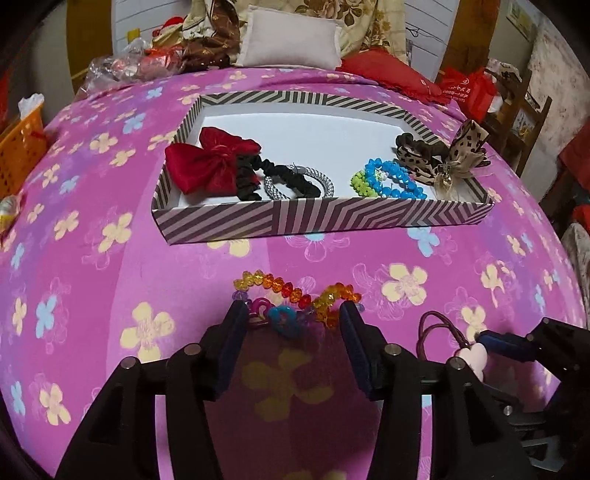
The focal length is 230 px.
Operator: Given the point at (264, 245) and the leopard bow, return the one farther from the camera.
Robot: leopard bow
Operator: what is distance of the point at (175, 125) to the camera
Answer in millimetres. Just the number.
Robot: 254
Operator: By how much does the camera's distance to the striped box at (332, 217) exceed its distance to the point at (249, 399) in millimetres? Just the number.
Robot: 52
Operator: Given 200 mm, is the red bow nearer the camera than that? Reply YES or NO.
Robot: YES.
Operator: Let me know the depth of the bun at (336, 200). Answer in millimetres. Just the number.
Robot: Not visible.
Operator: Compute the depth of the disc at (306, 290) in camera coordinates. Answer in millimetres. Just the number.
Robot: No disc in this image.
